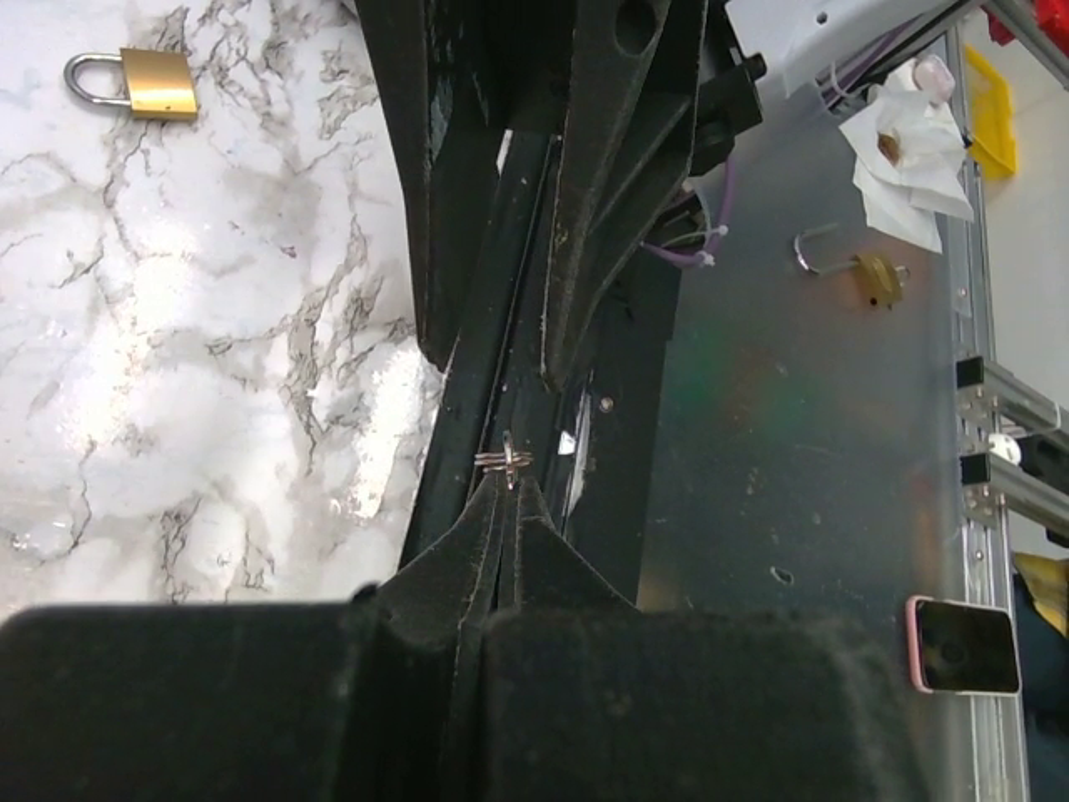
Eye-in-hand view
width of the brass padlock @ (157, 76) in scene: 3.3 cm.
